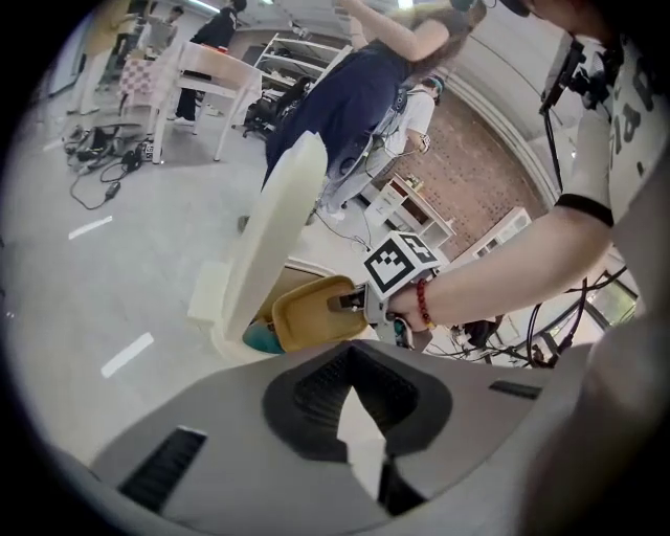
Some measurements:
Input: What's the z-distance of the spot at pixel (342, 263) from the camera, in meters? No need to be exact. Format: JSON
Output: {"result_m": 1.13}
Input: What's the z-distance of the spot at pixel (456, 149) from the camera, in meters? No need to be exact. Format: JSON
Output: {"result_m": 1.71}
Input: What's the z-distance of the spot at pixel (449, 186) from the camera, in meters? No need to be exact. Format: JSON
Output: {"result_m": 2.00}
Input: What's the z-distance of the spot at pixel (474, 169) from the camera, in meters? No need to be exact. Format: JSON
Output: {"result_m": 1.73}
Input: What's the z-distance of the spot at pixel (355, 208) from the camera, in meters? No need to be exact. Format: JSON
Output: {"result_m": 2.04}
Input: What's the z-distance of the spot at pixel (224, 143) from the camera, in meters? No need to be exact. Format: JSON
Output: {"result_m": 1.12}
